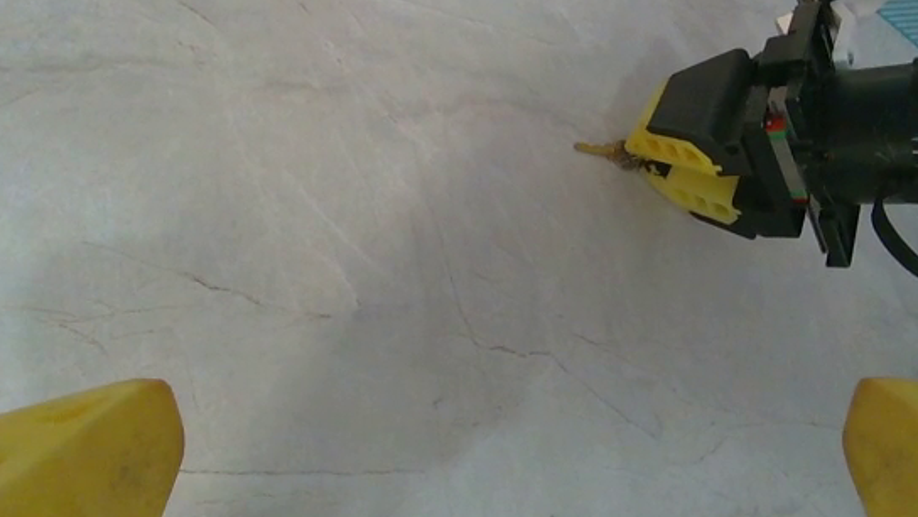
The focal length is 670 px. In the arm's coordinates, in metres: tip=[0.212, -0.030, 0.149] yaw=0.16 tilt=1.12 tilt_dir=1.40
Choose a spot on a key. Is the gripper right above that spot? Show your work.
Key: at (598, 149)
Where the gripper would land: (248, 500)
Gap right in the image ≈ 0.139 m
Gap up in the image ≈ 0.166 m
Image right, in the arm's axes = (cos(yaw), sin(yaw)) = (cos(0.16), sin(0.16)) = (0.987, 0.159)
Image up, in the arm's axes = (-sin(yaw), cos(yaw)) = (-0.159, 0.987)
Move = gap right × image right + gap up × image up = 0.139 × (0.987, 0.159) + 0.166 × (-0.159, 0.987) = (0.111, 0.186) m
Target = tip + move = (0.212, -0.030) + (0.111, 0.186) = (0.323, 0.156) m
Distance to move = √(0.111² + 0.186²) = 0.217 m
Lined up (within 0.02 m)? 0.217 ≥ 0.02, so no
